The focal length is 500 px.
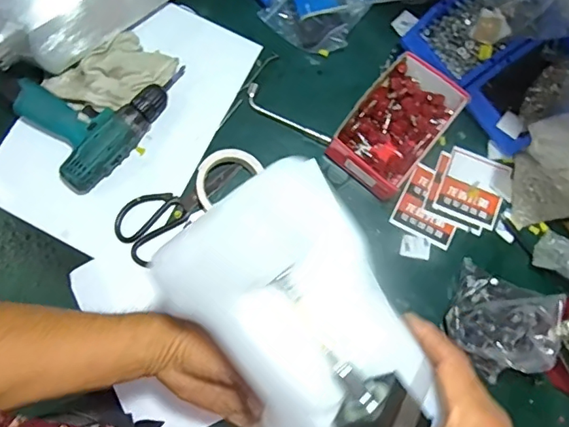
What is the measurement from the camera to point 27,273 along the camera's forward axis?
139.1 cm

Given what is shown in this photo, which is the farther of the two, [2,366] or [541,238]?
[541,238]

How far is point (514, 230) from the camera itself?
2.448 feet

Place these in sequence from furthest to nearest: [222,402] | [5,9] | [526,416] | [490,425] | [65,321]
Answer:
[526,416], [5,9], [222,402], [65,321], [490,425]

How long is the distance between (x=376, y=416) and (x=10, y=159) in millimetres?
635

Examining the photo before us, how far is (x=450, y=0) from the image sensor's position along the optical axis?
734 millimetres

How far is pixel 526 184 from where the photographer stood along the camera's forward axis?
0.724 m

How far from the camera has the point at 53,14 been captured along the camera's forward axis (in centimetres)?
64.2

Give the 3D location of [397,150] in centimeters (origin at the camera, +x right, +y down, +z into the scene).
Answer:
(16.1, -9.0, 73.2)

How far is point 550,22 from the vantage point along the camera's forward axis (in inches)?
26.27

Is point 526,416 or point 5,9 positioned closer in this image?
point 5,9

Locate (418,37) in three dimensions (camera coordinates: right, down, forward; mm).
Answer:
(193, -257, 744)

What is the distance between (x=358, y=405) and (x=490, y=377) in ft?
1.458

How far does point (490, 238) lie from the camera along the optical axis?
0.745 metres

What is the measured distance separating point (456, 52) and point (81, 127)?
0.550m

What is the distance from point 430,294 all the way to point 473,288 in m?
0.059

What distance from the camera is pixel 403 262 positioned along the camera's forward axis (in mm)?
732

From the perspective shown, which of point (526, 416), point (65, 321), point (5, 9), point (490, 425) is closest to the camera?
point (490, 425)

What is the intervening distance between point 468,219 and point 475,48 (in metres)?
0.242

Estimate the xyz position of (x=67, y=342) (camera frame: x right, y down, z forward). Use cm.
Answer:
(-17.7, 10.4, 39.5)

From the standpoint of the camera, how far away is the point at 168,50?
769 mm

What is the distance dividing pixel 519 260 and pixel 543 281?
4.1 centimetres

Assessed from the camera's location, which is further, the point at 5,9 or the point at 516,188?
the point at 516,188
